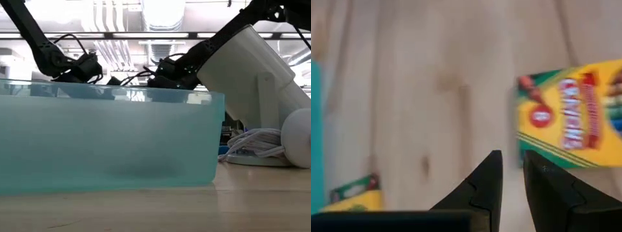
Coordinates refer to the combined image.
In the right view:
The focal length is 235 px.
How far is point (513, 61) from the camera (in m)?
0.202
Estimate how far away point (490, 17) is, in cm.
22.6
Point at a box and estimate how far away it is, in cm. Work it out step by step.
Pixel: (603, 113)
Opposite edges: (612, 60), (616, 166)
Apparent size = √((616 - 612)² + (166 - 60)²) = 106 px
True size ≈ 7.1 cm
Distance from the camera = focal length · true size / apparent size = 235 · 7.1 / 106 = 15.7 cm
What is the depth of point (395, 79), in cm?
25.5
